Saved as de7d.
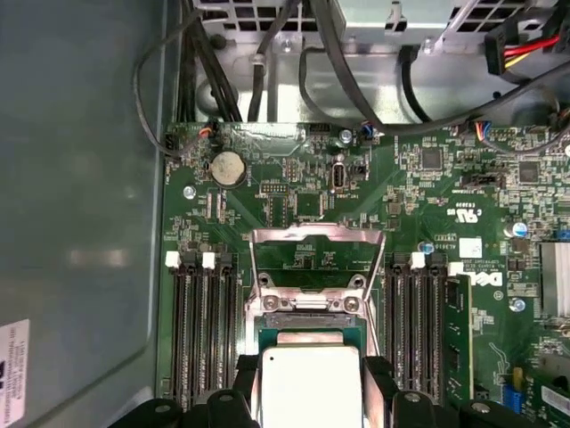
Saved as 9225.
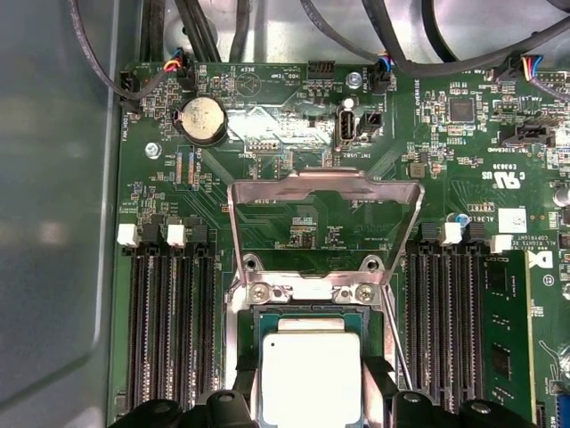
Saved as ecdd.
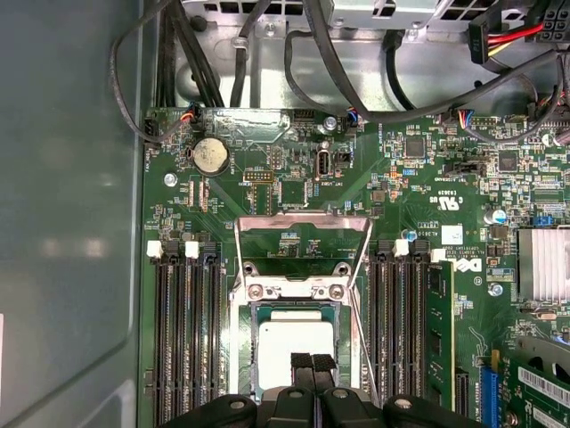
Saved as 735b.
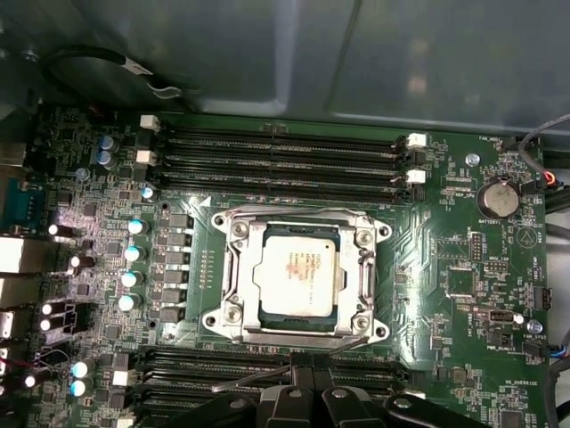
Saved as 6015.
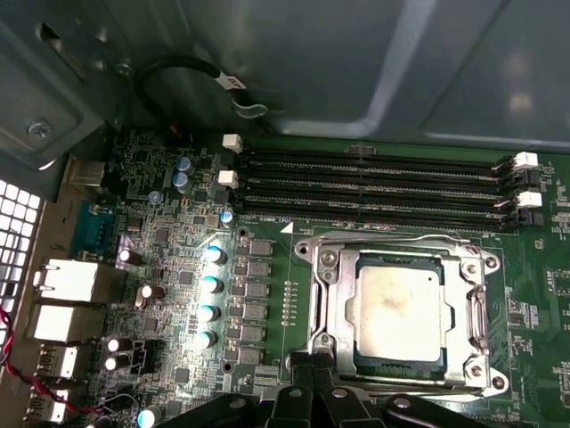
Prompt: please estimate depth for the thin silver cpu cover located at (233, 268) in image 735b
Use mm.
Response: 194 millimeters.

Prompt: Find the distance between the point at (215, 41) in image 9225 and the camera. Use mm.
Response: The point at (215, 41) in image 9225 sits about 188 millimeters away.

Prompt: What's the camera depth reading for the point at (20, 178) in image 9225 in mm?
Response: Approximately 107 millimeters.

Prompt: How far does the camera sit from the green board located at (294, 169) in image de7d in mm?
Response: 215 millimeters or so.

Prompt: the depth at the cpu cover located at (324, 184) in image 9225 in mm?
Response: 163 millimeters from the camera.

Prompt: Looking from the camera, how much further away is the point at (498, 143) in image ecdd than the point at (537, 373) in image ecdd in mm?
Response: by 35 millimeters

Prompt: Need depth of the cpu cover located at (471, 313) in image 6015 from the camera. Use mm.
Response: 165 millimeters or so.

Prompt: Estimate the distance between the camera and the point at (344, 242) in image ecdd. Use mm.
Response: The depth is 210 millimeters.

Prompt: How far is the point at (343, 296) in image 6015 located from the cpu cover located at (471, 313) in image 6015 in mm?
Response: Best guess: 61 millimeters.

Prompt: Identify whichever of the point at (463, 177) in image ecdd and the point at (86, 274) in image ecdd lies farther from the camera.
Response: My answer is the point at (463, 177) in image ecdd.

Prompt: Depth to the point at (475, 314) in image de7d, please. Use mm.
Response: Roughly 205 millimeters from the viewpoint.

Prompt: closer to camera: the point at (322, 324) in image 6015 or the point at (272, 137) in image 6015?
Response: The closer one is the point at (322, 324) in image 6015.

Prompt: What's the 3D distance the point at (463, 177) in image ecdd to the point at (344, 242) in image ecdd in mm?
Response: Looks like 84 millimeters.

